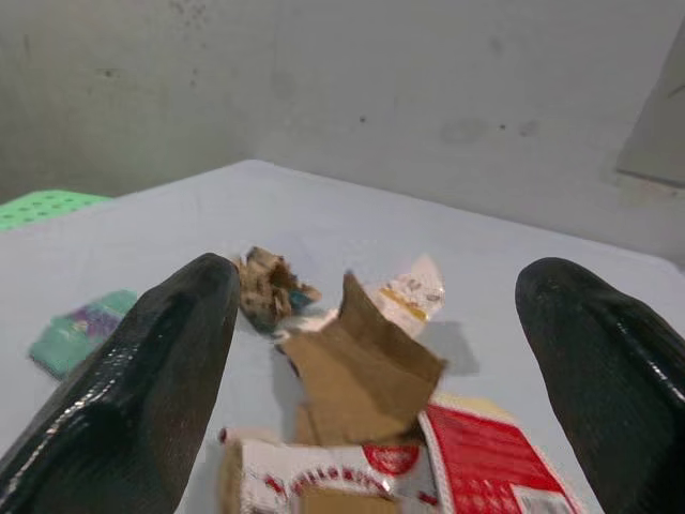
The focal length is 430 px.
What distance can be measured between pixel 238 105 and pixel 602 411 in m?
0.915

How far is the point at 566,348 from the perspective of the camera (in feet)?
0.268

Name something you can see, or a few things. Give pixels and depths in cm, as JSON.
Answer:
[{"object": "red-printed wrapper", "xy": [492, 471], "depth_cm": 23.7}]

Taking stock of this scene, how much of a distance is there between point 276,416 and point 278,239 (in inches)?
11.39

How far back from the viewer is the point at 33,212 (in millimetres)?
846

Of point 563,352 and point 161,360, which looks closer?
point 161,360

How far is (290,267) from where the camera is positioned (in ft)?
1.564

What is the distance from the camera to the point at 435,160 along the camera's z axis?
85.9cm

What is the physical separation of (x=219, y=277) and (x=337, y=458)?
0.635ft

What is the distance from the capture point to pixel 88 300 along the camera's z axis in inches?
14.31

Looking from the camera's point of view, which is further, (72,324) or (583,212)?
(583,212)

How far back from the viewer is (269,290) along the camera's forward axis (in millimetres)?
372

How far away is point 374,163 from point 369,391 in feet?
2.134

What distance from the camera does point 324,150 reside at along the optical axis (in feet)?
2.896

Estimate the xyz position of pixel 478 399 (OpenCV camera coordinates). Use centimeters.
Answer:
(10.5, 11.2, 32.5)

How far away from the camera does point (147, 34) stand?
0.889m

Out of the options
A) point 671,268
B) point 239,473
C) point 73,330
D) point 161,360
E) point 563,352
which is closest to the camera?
point 161,360

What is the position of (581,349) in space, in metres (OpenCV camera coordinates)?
(0.043, 0.017, 0.077)
